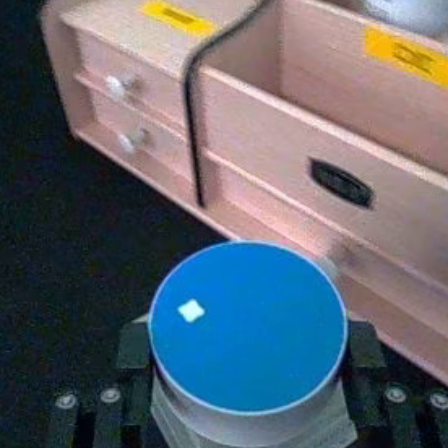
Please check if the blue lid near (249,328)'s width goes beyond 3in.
nope
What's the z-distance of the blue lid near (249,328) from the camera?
5.8in
